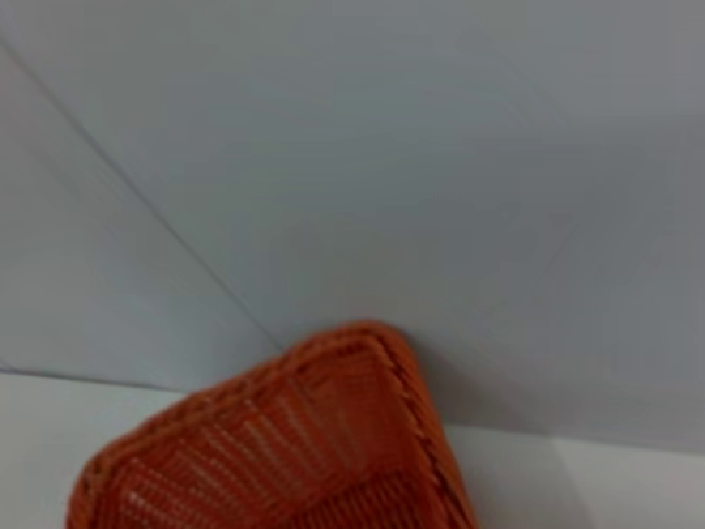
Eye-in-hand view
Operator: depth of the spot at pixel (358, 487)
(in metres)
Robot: approximately 0.496 metres
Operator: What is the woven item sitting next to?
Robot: A pale grey wall.
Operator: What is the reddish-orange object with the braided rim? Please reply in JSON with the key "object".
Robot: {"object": "basket"}
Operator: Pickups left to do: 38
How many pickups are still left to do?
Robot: There are 38 pickups left to do.
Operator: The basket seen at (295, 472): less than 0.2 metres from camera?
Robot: no
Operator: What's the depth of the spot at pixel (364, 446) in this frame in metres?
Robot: approximately 0.486 metres
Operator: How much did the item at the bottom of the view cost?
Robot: Can't tell from the photo.
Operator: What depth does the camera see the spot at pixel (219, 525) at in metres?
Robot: approximately 0.508 metres
